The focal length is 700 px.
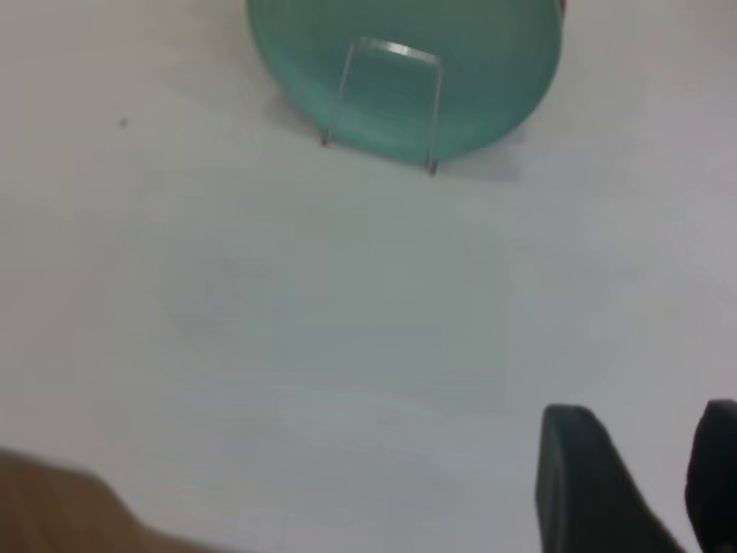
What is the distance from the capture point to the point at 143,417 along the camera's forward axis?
1.390 feet

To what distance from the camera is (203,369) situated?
44.2 centimetres

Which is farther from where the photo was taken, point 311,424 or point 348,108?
point 348,108

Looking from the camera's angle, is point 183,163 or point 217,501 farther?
point 183,163

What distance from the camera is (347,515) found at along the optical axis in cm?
40.6

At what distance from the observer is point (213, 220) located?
495mm

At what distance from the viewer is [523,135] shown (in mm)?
557

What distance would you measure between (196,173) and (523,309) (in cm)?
25.4

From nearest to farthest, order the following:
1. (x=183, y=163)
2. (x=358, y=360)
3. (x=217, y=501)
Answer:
(x=217, y=501) < (x=358, y=360) < (x=183, y=163)

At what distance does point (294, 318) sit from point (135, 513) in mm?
150

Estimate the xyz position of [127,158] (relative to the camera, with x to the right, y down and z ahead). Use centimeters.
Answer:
(-17.1, -9.1, 51.4)

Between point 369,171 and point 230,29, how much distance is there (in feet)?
0.585

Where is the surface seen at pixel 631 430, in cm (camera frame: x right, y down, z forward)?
(17.0, 9.4, 44.7)

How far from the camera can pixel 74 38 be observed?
1.850 feet

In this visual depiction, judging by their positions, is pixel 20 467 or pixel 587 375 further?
pixel 587 375

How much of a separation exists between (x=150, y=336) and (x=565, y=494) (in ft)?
1.269

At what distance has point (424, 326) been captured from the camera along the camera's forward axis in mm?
469

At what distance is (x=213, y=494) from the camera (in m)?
0.405

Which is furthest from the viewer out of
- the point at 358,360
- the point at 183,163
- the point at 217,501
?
the point at 183,163

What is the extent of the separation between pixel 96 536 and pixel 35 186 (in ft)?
0.814

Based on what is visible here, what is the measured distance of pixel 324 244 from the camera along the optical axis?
0.493 m

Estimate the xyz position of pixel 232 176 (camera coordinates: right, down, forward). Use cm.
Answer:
(-9.5, -7.7, 51.4)

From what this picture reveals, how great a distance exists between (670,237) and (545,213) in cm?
9.4
